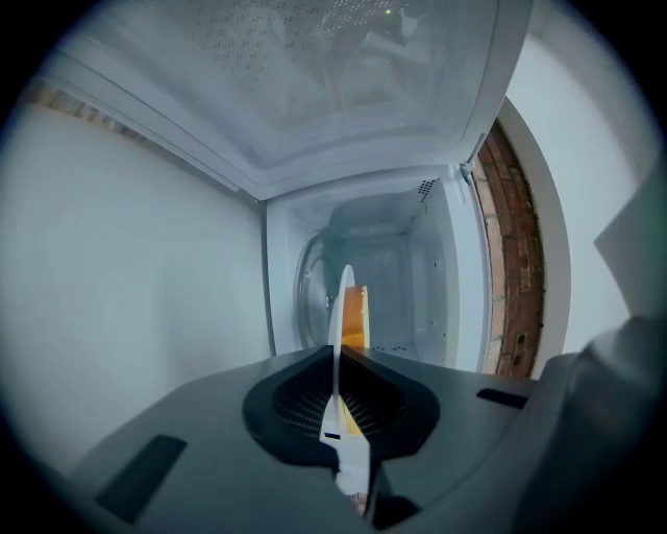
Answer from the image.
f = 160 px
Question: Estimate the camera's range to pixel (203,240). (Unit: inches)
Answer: 4.7

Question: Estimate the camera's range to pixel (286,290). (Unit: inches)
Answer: 6.9

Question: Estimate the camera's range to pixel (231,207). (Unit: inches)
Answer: 5.9

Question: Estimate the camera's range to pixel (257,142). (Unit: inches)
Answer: 3.5

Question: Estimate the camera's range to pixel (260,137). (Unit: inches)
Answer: 3.3

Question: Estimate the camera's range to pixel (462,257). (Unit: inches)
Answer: 5.0

